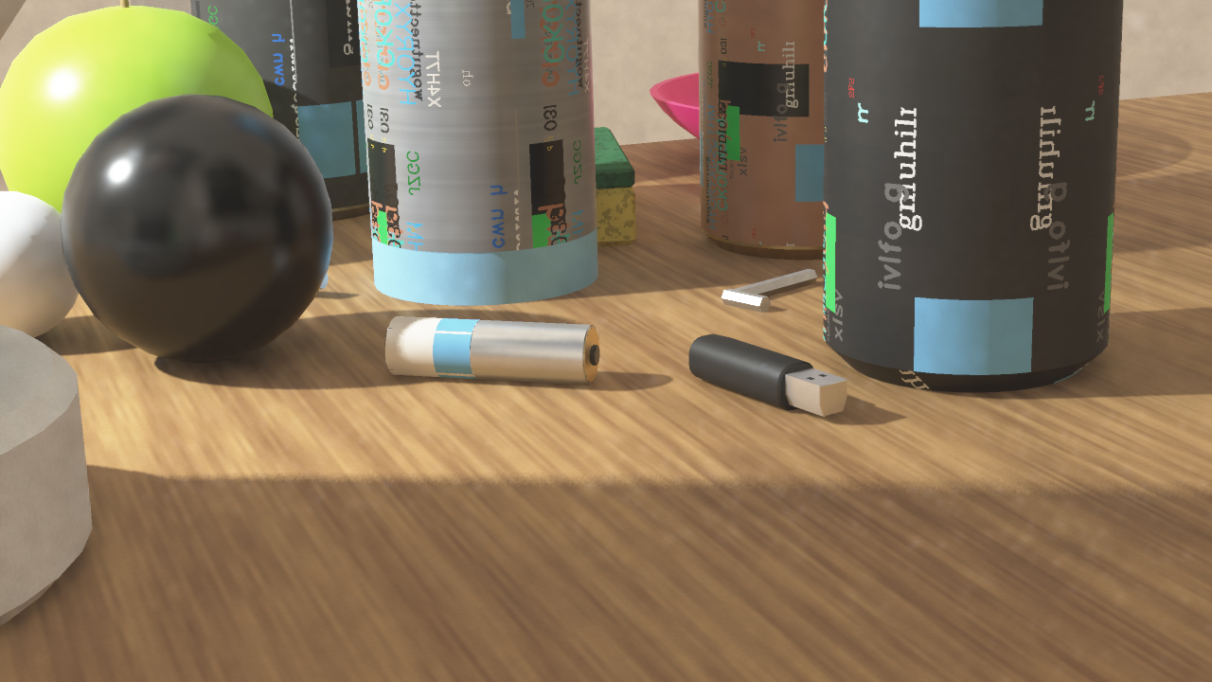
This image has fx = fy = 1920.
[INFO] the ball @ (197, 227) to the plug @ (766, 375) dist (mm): 137
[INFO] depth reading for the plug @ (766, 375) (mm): 432
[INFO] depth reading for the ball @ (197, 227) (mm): 448
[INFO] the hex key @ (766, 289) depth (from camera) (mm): 533
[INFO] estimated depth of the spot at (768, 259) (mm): 580
